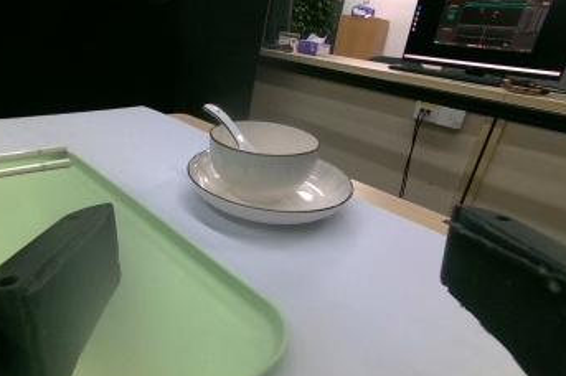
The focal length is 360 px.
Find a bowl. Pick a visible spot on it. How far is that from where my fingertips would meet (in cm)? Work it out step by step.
Where the fingertips would meet: pixel (275, 215), depth: about 11.2 cm
Bowl: pixel (266, 173), depth: about 33.4 cm
Ahead = object depth - fingertip depth = 33.4 - 11.2 = 22.2 cm
Right of the fingertips: about 0.9 cm
Down from the fingertips: about -2.5 cm
Straight-line distance = sqrt(ahead^2 + right^2 + down^2) = sqrt(22.2^2 + 0.9^2 + (-2.5)^2) = 22.4 cm
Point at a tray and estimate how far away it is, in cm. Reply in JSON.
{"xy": [190, 333], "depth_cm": 21.8}
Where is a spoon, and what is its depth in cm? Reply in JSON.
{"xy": [216, 112], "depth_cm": 39.8}
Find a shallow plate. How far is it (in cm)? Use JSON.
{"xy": [287, 213], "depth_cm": 32.2}
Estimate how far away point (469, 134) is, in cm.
132.4
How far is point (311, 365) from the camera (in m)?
0.211
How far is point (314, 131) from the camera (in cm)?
178.9
